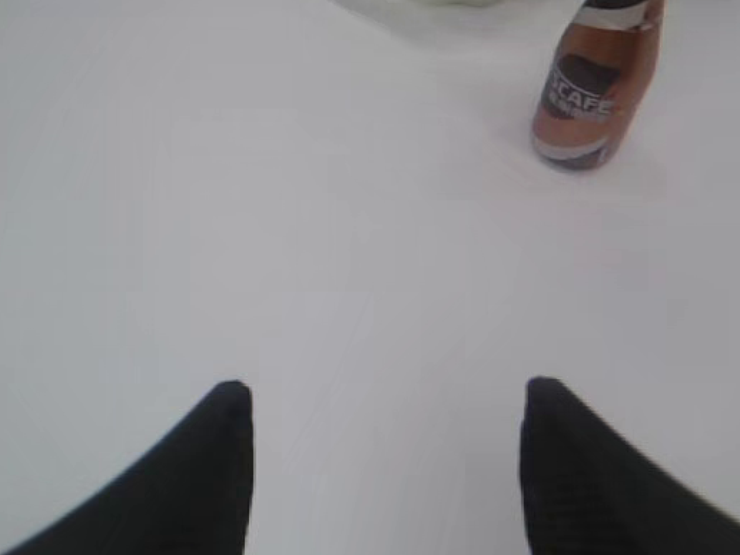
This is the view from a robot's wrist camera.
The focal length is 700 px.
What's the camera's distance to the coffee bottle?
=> About 37.0 centimeters
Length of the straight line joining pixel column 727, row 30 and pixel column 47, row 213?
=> About 48.7 centimeters
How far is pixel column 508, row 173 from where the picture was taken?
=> About 43.9 centimeters
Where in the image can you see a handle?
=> Handle not visible
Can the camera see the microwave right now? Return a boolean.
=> False
